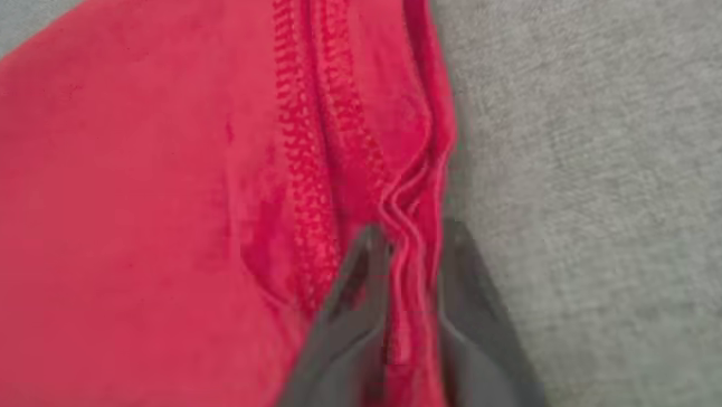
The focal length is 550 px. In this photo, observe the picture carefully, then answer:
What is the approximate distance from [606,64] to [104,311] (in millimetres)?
106

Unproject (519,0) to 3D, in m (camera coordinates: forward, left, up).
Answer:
(0.104, -0.031, 0.040)

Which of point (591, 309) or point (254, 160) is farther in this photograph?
point (254, 160)

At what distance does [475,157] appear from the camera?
95 millimetres

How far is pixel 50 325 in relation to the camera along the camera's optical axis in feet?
0.382

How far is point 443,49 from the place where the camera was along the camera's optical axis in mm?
107

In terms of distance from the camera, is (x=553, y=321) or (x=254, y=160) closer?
(x=553, y=321)

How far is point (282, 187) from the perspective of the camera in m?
0.098

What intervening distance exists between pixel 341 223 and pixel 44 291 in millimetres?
69

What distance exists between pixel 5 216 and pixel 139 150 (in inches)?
1.52

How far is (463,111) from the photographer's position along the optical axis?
99mm

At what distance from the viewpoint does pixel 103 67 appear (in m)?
0.133

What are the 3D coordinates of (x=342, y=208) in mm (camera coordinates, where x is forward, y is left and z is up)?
(97, 3, -1)

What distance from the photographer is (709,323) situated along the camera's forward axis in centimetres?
7.1

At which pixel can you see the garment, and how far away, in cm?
(77, 207), 12.6 cm

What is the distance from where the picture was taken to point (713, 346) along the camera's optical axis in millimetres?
70

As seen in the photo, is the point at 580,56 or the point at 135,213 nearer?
the point at 580,56

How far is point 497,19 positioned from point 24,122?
0.116 metres
